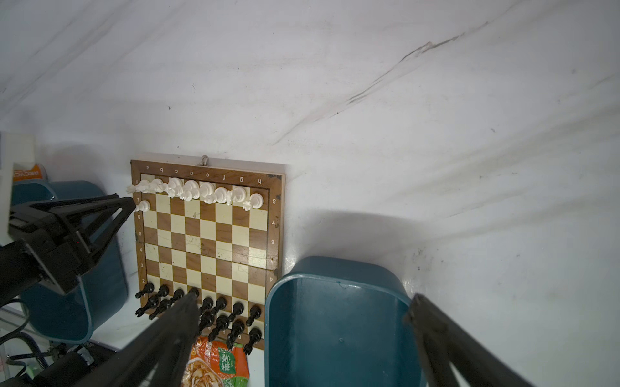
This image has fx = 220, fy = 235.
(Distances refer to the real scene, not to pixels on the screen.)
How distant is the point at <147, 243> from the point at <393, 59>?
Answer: My estimate is 412 mm.
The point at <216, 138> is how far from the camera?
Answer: The camera is 298 mm from the point at <216, 138>.
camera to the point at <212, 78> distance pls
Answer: Estimated at 286 mm.
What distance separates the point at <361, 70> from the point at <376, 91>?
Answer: About 27 mm.
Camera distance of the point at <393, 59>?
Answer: I'd say 230 mm.
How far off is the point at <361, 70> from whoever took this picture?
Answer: 240 mm from the camera.
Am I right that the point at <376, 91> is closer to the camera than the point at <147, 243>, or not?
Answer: Yes
